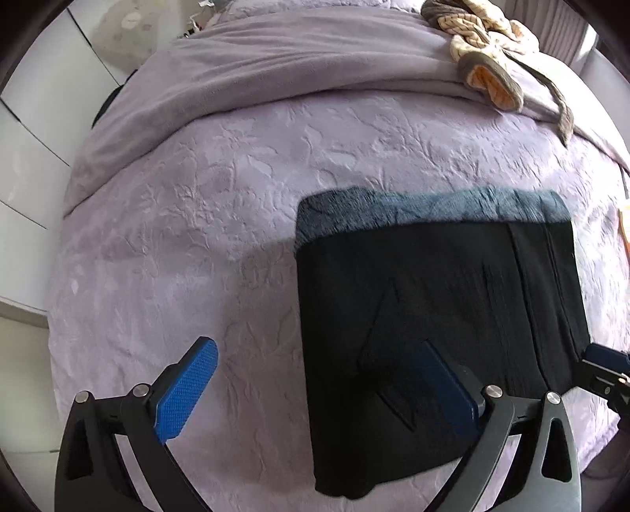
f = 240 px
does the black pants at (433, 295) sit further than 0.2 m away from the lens no
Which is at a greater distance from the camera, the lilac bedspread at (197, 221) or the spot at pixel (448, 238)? The lilac bedspread at (197, 221) is the more distant one.
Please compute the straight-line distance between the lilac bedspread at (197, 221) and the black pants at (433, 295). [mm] Just about 234 mm.
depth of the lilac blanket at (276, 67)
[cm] Estimated at 24.1 cm.
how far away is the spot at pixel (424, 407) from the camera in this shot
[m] Close to 0.121 m.
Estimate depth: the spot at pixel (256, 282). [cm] About 21.1 cm from the camera.
